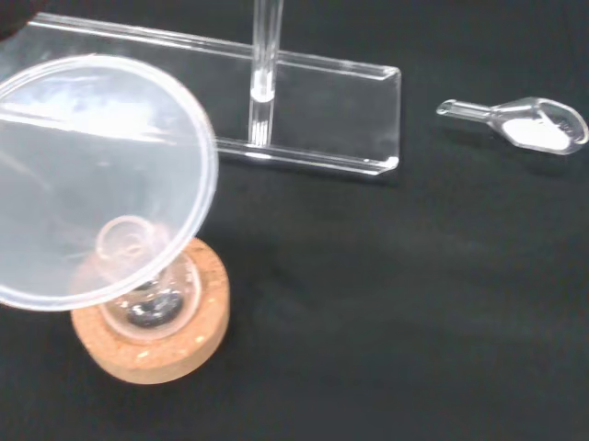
- farther-by the point at <227, 100> vs the point at <195, 352>: 12 cm
- farther from camera (the point at <463, 105> vs the point at <117, 386>): the point at <463, 105>
- measured depth of the point at <290, 340>: 32 cm
- the point at <547, 90> depth (from camera): 45 cm
